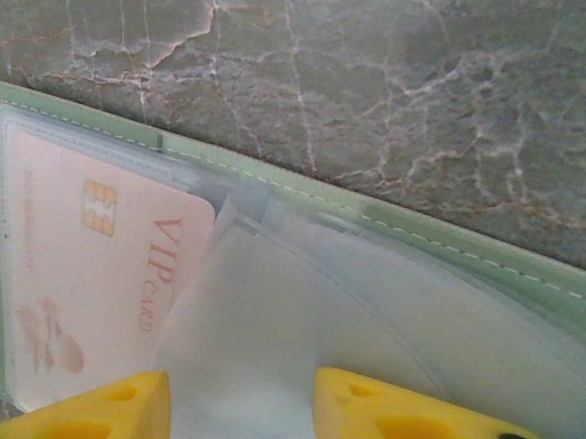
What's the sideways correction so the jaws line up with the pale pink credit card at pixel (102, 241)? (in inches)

Left 1.2 inches.

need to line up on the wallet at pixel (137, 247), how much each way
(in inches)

Left 0.9 inches, up 1.0 inches.

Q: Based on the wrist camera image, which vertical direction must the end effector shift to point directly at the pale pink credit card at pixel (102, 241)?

Up.

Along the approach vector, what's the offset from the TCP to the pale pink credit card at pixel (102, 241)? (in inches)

0.8 inches.

